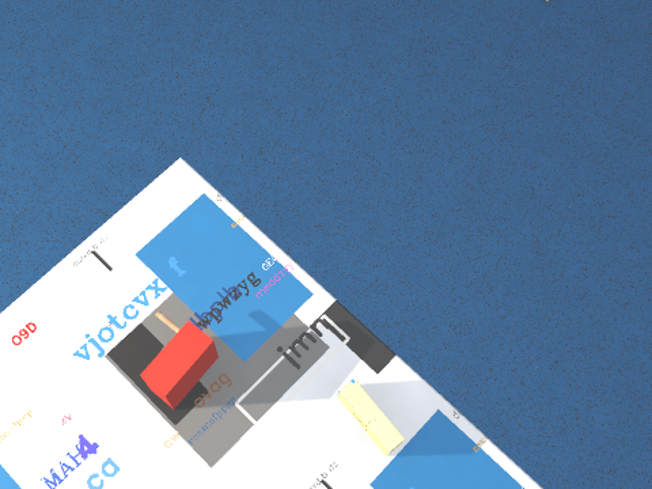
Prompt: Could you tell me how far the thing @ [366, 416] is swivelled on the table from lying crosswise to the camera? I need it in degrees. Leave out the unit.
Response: 50

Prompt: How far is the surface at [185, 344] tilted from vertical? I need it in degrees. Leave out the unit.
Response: 90

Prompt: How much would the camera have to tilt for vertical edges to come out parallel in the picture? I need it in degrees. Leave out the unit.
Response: 68

